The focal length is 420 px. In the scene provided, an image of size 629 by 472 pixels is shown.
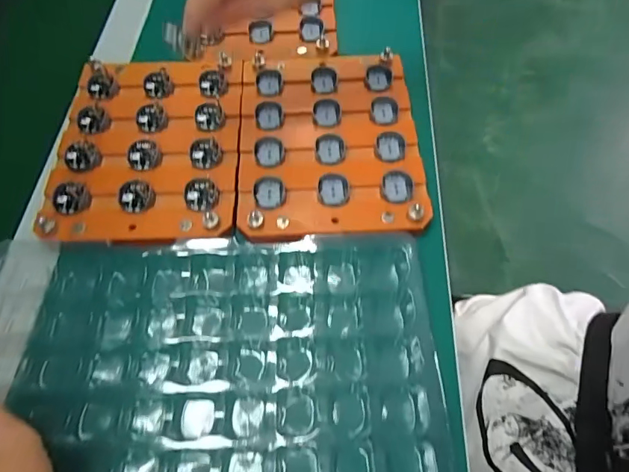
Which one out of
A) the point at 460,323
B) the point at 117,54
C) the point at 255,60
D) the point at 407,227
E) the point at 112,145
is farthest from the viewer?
the point at 117,54

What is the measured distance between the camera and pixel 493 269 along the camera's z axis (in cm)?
113.0

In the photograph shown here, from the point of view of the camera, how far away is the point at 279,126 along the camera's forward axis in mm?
362

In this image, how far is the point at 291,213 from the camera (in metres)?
0.321

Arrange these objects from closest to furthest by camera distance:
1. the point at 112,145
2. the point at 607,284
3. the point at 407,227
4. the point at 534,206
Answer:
the point at 407,227 < the point at 112,145 < the point at 607,284 < the point at 534,206

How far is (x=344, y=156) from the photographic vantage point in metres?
0.347

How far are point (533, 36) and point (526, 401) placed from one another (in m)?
1.506

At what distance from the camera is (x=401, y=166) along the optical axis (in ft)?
1.125

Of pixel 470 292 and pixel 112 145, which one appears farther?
pixel 470 292

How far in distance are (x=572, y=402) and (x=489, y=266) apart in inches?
32.56

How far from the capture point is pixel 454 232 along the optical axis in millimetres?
1173

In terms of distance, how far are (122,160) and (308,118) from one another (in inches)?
6.24

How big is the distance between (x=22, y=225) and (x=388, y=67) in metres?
0.342

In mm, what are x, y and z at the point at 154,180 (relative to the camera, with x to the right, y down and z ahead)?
(-128, -45, 334)

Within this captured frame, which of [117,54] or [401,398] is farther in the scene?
[117,54]

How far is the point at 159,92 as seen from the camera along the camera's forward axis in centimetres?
37.5

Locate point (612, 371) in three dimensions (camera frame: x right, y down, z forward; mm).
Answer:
(234, 106, 328)

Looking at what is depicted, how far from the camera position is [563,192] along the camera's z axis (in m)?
1.164

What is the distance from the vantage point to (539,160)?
1205 mm

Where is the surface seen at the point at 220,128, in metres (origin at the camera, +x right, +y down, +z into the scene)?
(-0.080, -0.092, 0.358)

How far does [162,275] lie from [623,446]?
35.9cm

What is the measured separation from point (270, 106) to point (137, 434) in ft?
0.888

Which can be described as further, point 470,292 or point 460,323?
point 470,292
